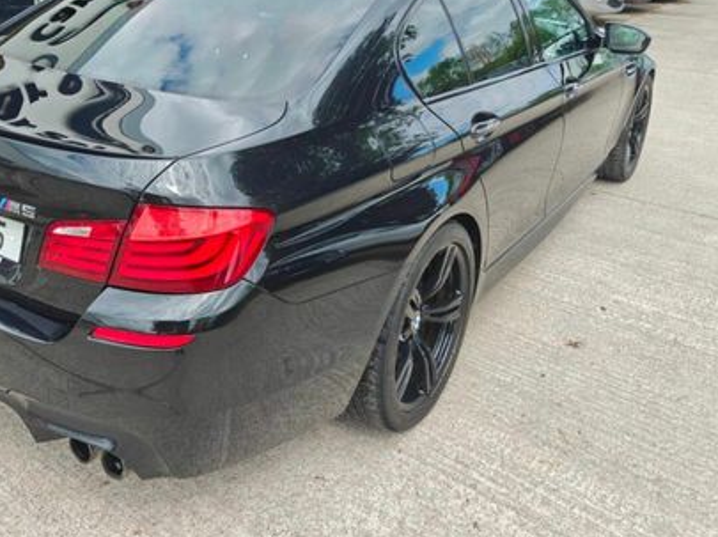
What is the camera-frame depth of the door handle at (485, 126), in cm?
236.6
